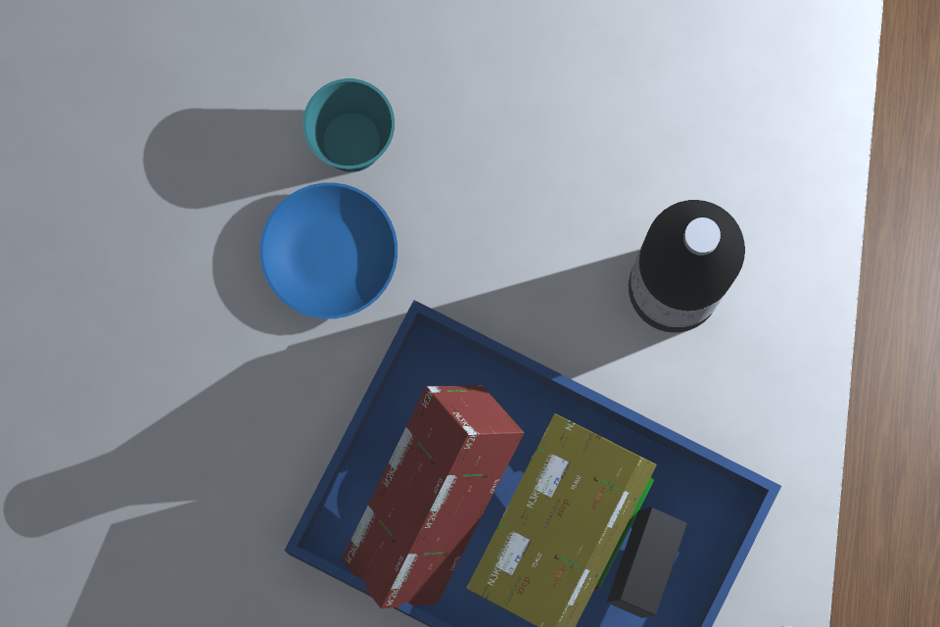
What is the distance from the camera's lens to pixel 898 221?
347.2cm

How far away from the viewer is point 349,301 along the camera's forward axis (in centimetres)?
279.4

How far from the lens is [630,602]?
2.69 m

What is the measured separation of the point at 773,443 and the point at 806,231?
206 millimetres

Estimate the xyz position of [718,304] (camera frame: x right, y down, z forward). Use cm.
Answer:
(22.8, -0.9, 271.3)

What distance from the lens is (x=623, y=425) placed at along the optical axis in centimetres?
278.8

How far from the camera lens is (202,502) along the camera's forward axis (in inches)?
109.45

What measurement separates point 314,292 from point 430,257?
0.12 metres

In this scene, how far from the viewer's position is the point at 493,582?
2656 millimetres

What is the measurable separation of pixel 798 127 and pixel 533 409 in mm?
374

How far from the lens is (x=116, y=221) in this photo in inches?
110.82

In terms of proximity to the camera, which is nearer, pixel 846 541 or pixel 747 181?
pixel 747 181

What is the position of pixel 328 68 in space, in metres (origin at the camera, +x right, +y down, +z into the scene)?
(-0.136, -0.236, 2.836)

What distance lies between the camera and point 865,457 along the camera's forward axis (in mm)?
3435

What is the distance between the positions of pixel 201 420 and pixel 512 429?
332 mm
